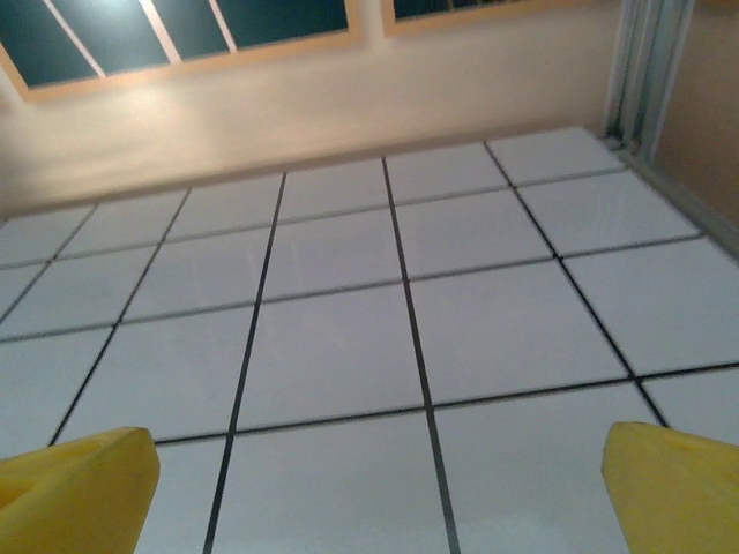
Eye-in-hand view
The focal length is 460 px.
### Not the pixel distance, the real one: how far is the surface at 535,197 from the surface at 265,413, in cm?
About 25.8cm.

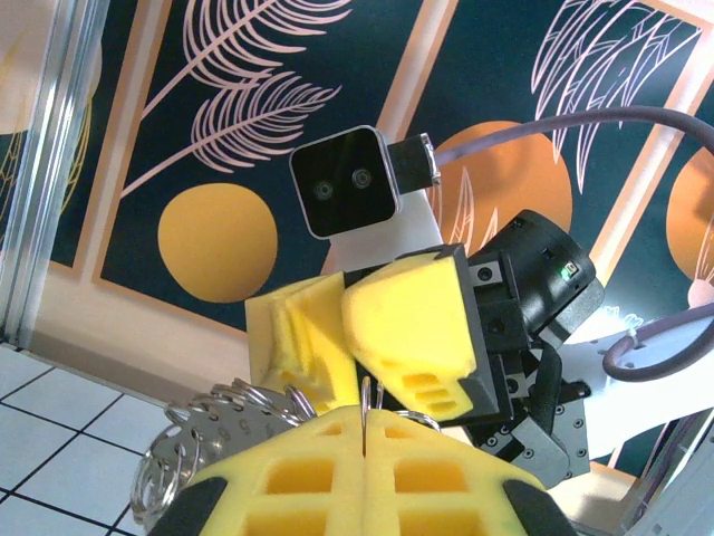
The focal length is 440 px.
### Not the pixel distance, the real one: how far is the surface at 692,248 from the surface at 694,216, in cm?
About 4.6cm.

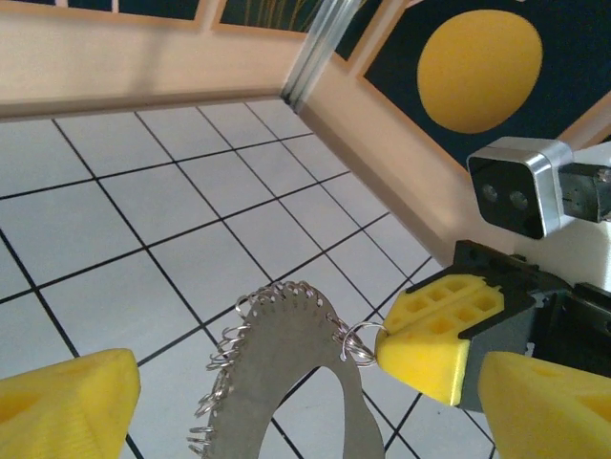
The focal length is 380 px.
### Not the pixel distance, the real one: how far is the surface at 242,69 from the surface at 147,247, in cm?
About 38.7cm.

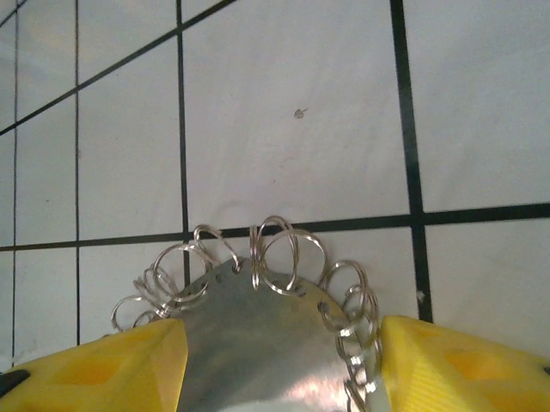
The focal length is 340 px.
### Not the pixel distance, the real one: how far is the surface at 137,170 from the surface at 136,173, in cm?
About 0.2cm.

